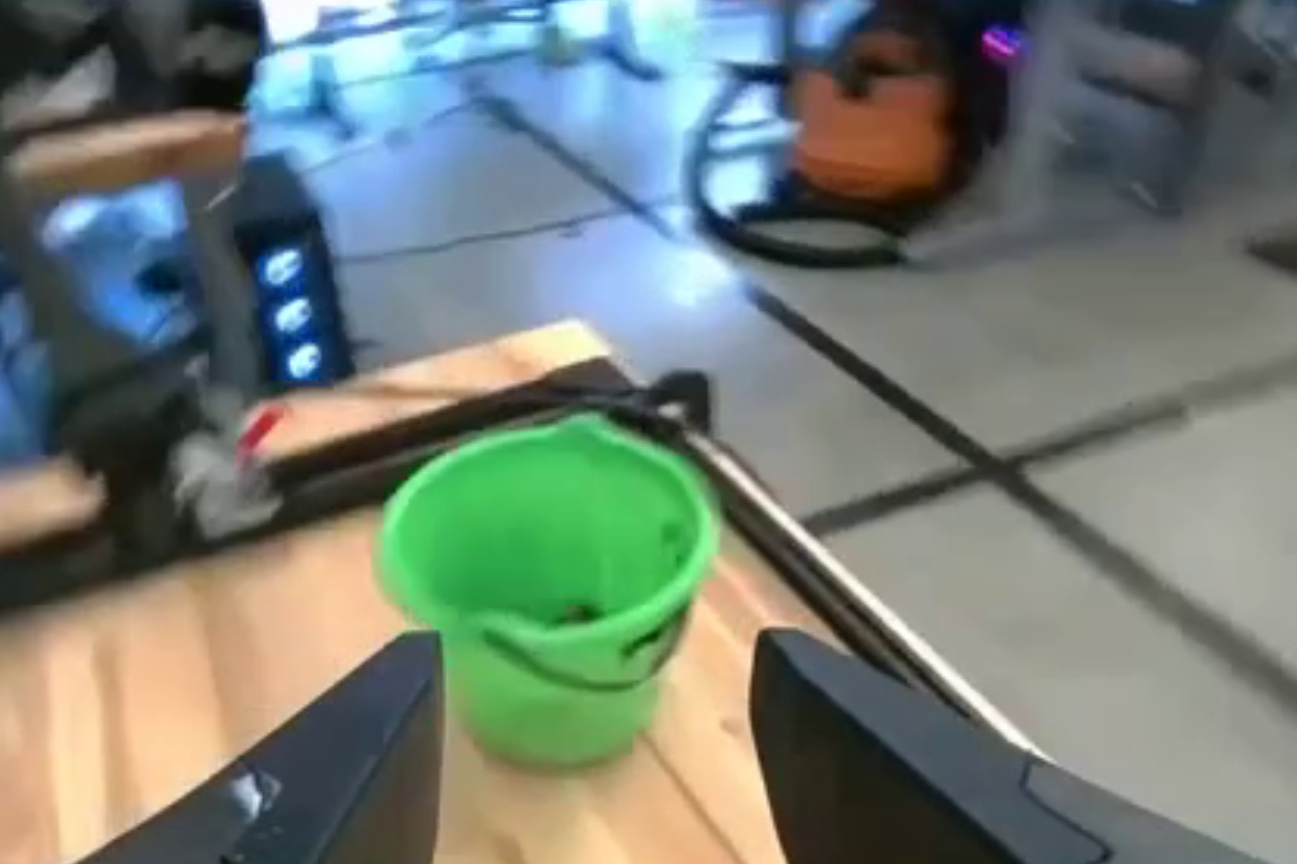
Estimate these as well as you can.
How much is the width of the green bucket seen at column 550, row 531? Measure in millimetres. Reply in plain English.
The physical width of the green bucket seen at column 550, row 531 comes out to 159 millimetres.

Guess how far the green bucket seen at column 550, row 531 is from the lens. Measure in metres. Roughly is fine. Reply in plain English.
The camera sees the green bucket seen at column 550, row 531 at a depth of 0.60 metres.

